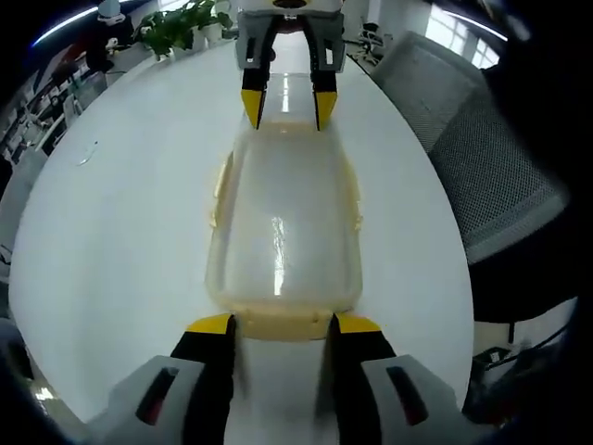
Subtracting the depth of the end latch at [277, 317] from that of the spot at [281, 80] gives 16.8 cm.
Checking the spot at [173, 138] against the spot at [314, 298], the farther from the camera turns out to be the spot at [173, 138].
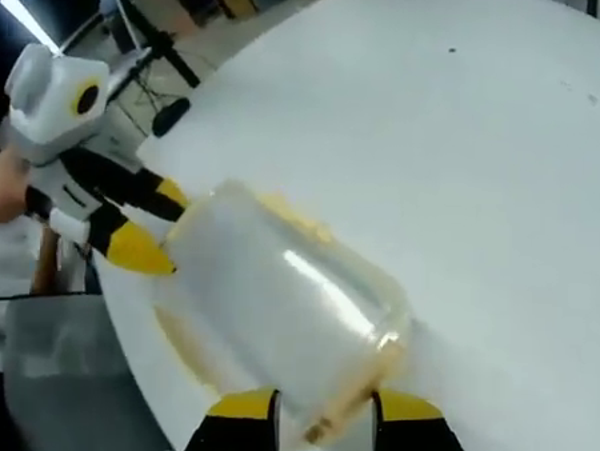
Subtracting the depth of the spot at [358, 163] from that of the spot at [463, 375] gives -12.1 cm.
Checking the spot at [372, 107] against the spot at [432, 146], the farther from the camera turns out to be the spot at [372, 107].
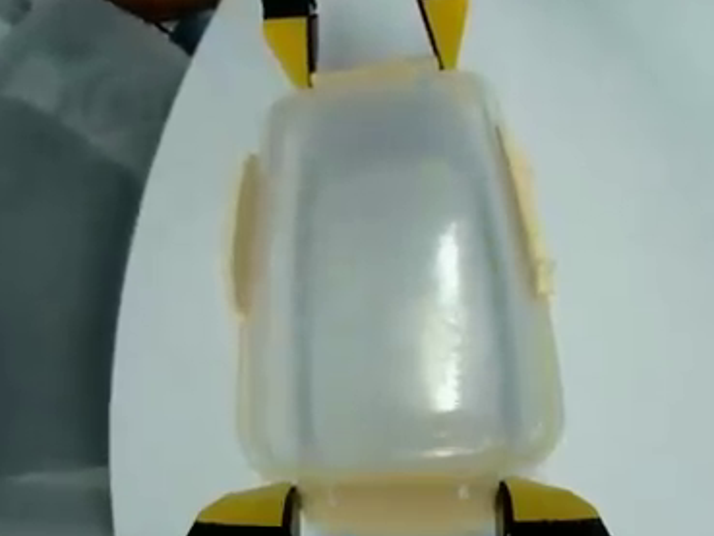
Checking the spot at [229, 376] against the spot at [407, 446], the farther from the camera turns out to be the spot at [229, 376].
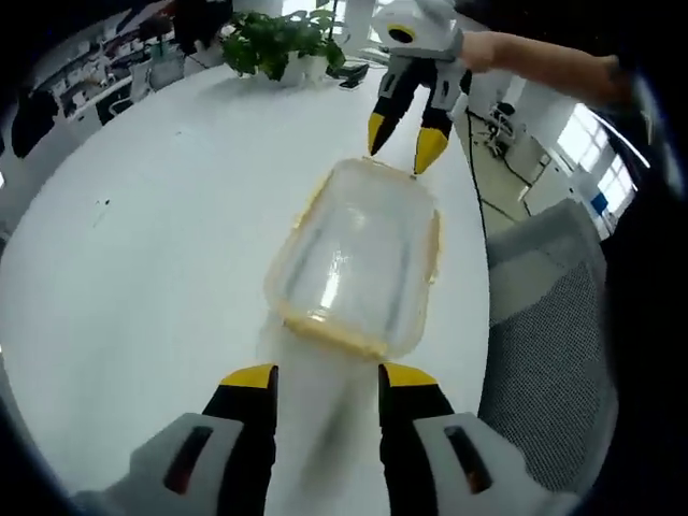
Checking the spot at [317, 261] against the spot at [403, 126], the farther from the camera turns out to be the spot at [403, 126].
